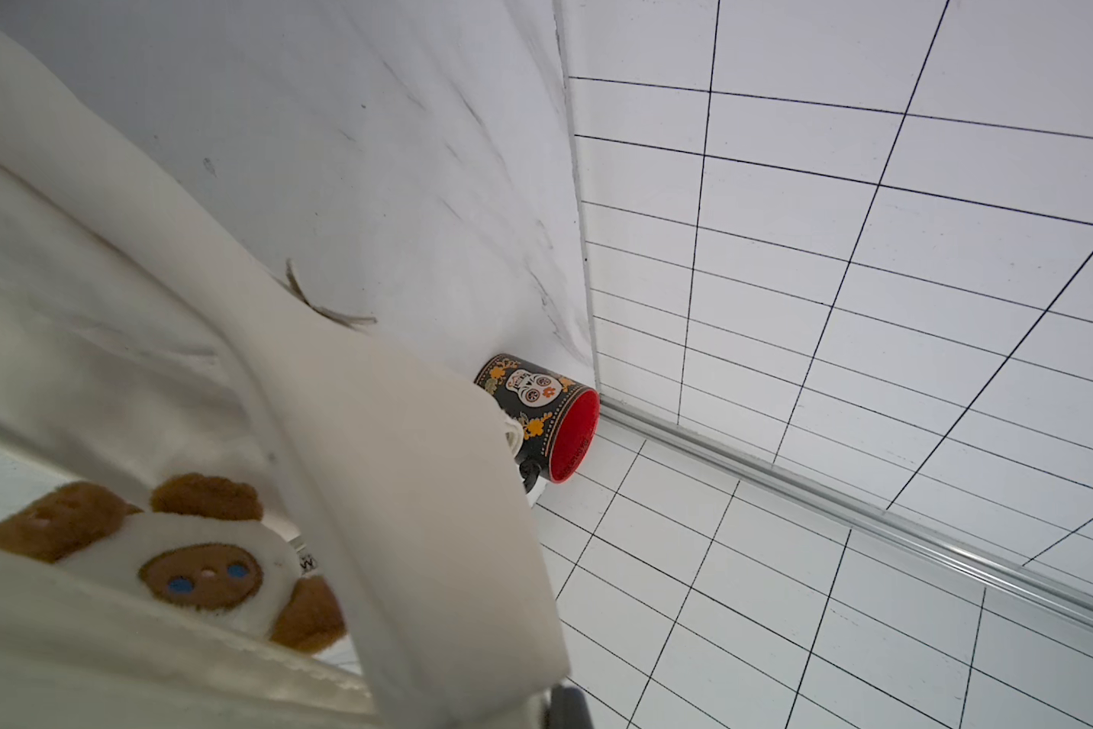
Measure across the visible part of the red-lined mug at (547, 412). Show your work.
Physical size ≈ 12.7 cm
Opposite edges: (523, 359), (575, 471)
Size in the image = sqrt((575 - 523)^2 + (471 - 359)^2) = 123 px
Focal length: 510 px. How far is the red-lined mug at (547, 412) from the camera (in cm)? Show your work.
Depth = focal length * physical size / size in the image = 510 * 12.7 / 123 = 52.7 cm
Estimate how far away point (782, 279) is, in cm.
53.0
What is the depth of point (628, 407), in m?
0.866
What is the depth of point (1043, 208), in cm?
36.8
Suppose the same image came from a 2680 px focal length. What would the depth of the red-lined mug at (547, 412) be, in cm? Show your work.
Depth = focal length * physical size / size in the image = 2680 * 12.7 / 123 = 276.7 cm
